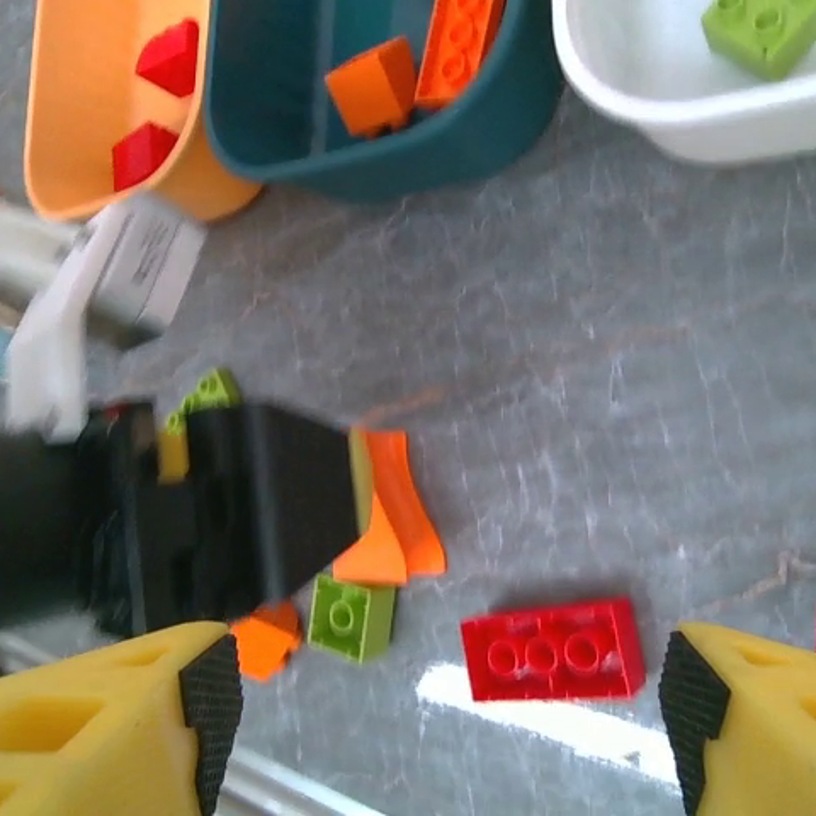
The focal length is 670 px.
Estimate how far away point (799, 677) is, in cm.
7.3
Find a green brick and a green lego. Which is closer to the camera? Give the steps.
Green brick: at (351, 616), depth ≈ 28.9 cm
Green lego: at (764, 34), depth ≈ 21.8 cm
Comparison: 21.8 < 28.9
Closer: green lego
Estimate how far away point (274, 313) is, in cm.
36.2
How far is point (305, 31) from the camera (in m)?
0.351
